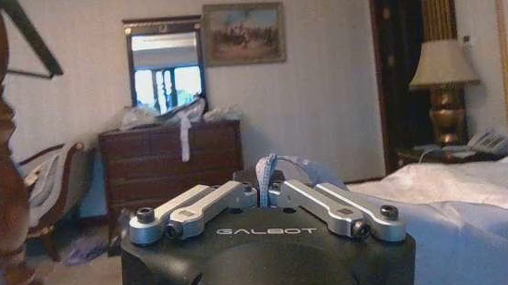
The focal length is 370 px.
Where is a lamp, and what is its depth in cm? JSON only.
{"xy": [444, 71], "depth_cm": 241.1}
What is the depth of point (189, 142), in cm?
307.2
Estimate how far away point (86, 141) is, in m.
2.786
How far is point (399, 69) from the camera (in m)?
3.727
